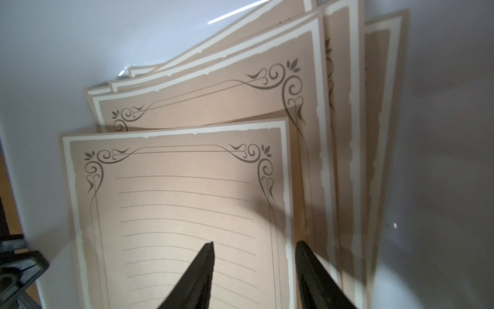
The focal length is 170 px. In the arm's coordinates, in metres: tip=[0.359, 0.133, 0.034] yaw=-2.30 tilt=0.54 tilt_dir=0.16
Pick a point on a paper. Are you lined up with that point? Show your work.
Paper: pixel (167, 191)
Where the gripper would land: (262, 234)
Offset right in the picture ≈ -0.078 m
Offset up in the picture ≈ 0.016 m
Picture right, in the arm's axes = (cos(yaw), sin(yaw)) = (cos(-2.30), sin(-2.30)) = (-0.666, -0.746)
Picture up, in the arm's axes = (-sin(yaw), cos(yaw)) = (0.746, -0.666)
Move = offset right · picture right + offset up · picture up = -0.078 · (-0.666, -0.746) + 0.016 · (0.746, -0.666) = (0.064, 0.048) m
New position = tip + move = (0.359, 0.133) + (0.064, 0.048) = (0.423, 0.181) m
Distance to move = √(0.064² + 0.048²) = 0.080 m
Lined up (within 0.02 m)? 0.080 ≥ 0.02, so no
